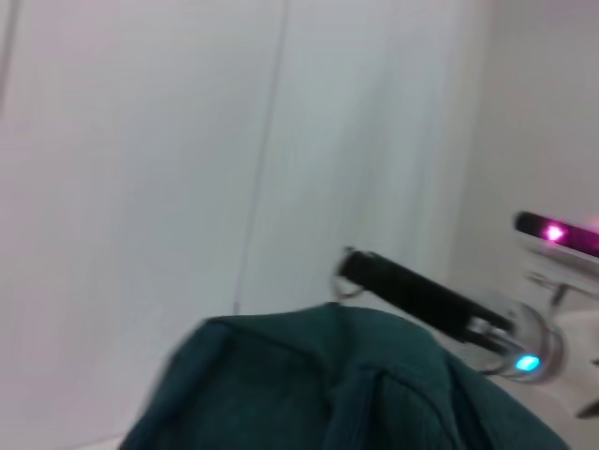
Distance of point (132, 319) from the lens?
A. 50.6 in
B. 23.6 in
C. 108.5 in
B.
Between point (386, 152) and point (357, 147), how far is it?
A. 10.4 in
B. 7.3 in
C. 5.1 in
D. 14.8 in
C.
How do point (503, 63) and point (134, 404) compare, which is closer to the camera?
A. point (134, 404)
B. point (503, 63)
A.
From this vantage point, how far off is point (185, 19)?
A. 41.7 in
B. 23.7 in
B.
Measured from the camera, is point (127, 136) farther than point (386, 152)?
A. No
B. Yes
A.
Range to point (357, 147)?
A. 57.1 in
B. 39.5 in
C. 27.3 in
B.
